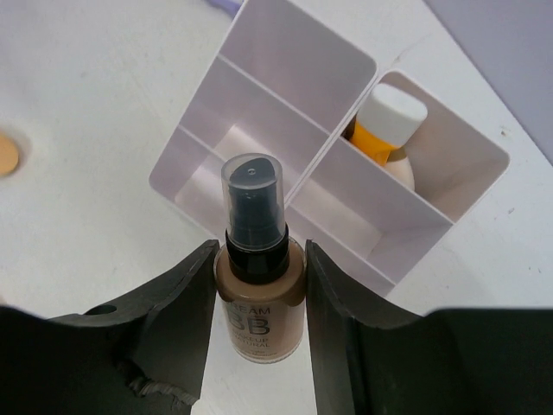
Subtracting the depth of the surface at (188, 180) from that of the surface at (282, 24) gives -93 mm.
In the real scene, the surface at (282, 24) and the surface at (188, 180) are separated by 160 mm, point to point.
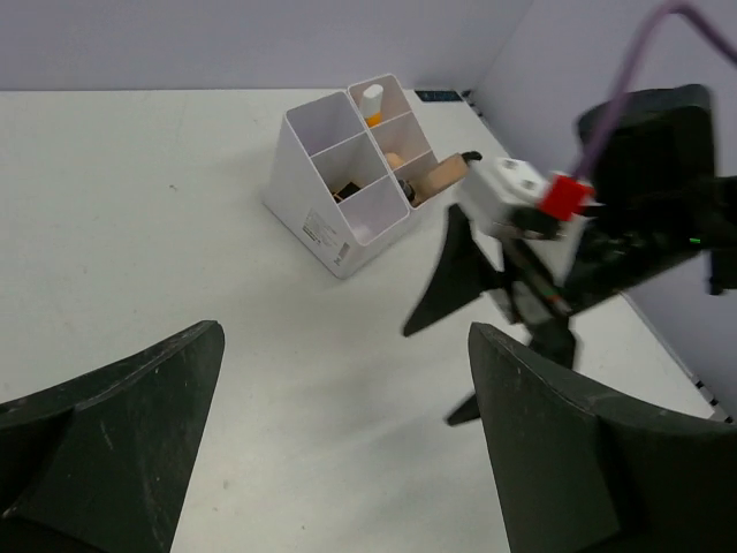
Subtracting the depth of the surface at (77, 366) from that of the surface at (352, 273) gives 154 mm.
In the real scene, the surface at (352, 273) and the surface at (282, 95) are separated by 329 mm, point to point.
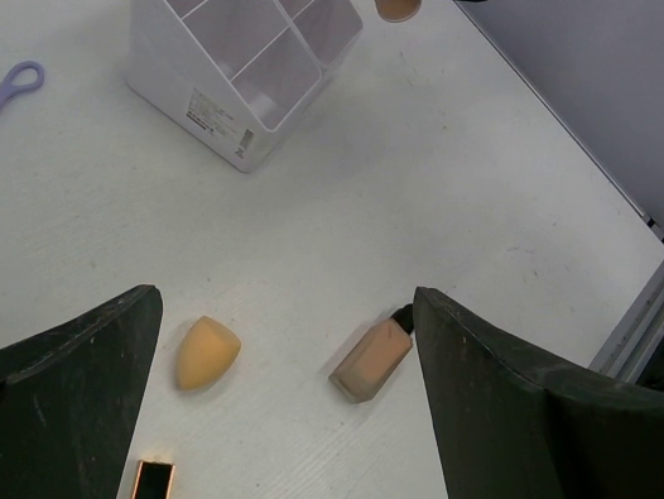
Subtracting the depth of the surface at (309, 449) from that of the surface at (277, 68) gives 71 mm.
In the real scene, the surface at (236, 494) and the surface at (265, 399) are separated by 69 mm, point to point.
